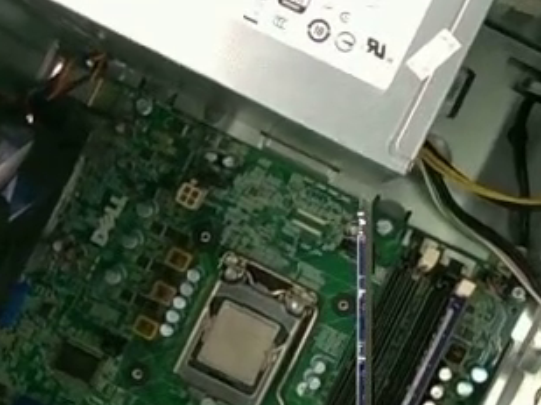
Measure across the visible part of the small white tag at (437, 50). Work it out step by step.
True span ~ 1.5 cm
Opposite edges: (413, 72), (452, 37)
Span in pixels = sqrt((452 - 413)**2 + (72 - 37)**2) = 52 px
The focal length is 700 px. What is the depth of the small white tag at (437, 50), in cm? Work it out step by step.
Depth = focal length * true span / span in pixels = 700 * 1.5 / 52 = 20.2 cm
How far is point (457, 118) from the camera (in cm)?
35.0
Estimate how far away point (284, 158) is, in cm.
34.3
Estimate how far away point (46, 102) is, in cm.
27.5
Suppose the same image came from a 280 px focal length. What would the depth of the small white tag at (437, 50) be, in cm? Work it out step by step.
Depth = focal length * true span / span in pixels = 280 * 1.5 / 52 = 8.1 cm
